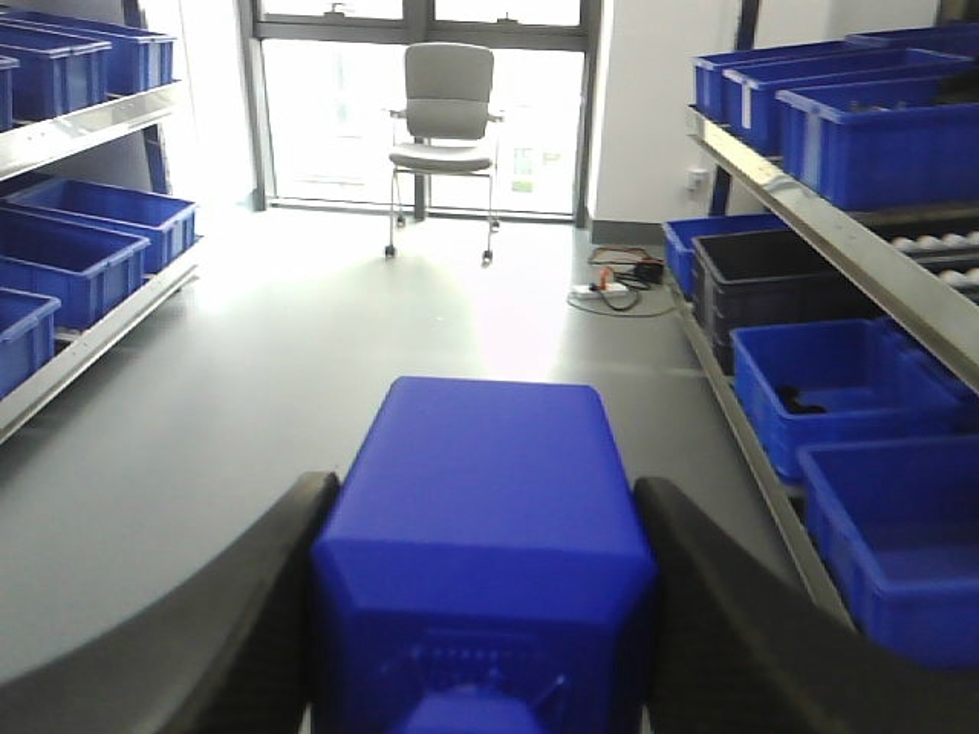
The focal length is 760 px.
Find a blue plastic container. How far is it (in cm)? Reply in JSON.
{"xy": [484, 569], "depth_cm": 9.2}
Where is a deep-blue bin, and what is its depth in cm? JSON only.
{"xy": [25, 312], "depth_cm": 188.9}
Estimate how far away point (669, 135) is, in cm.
340.7
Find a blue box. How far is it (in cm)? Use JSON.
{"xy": [103, 283], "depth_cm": 219.8}
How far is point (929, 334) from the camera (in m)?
0.978
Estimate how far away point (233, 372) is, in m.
2.318
